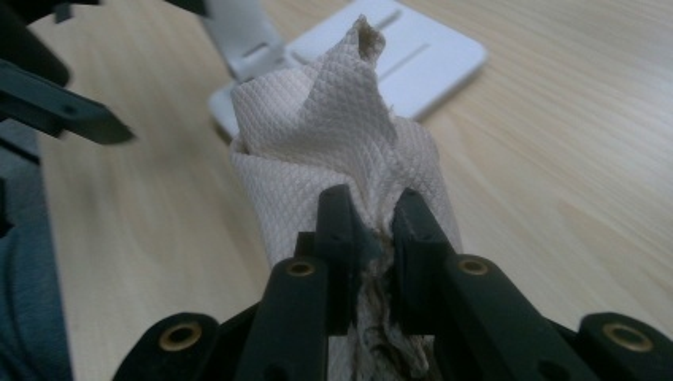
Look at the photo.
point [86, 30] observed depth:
0.376 meters
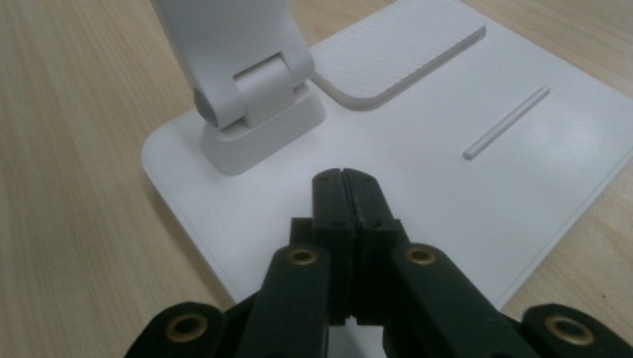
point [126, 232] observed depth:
0.129 meters
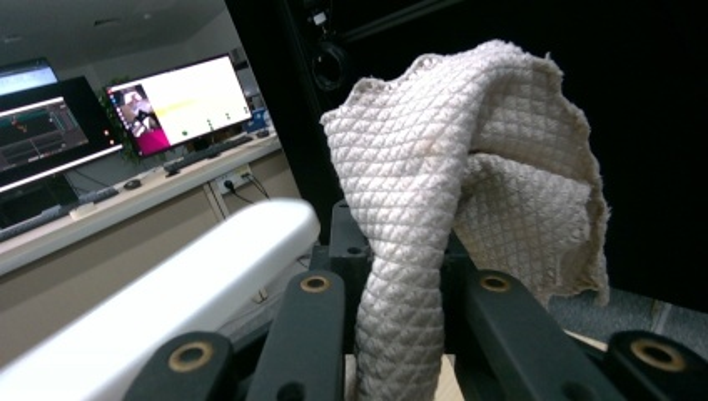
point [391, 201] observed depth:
0.078 meters
